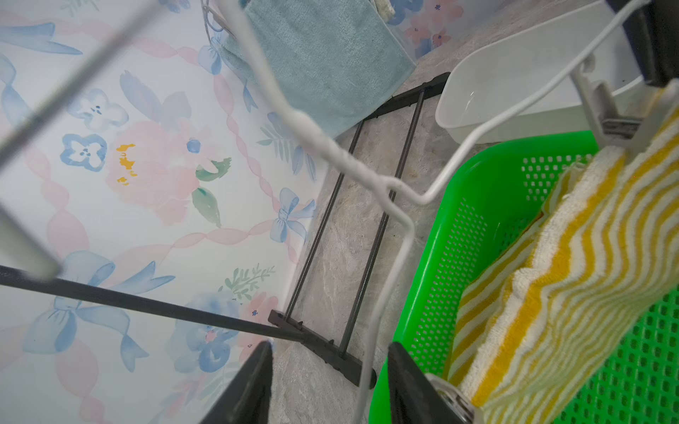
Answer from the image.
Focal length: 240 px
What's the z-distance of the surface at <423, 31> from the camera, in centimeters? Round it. 66
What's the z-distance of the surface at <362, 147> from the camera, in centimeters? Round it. 66
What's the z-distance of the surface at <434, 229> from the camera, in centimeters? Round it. 29
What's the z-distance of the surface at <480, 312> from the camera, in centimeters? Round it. 27
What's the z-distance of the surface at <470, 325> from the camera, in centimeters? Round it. 27
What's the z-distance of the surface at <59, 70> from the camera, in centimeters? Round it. 39
